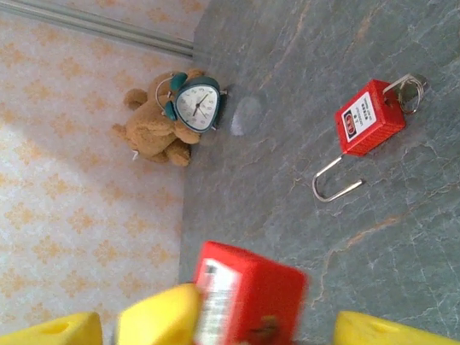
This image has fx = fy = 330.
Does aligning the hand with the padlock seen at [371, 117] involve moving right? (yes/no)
yes
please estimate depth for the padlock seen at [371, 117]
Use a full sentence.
The distance from the camera to the padlock seen at [371, 117] is 23.8 cm.
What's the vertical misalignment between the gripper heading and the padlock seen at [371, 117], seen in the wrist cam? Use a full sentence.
In the wrist camera image, the vertical offset of the padlock seen at [371, 117] from the gripper's pointing line is 2.3 cm up.
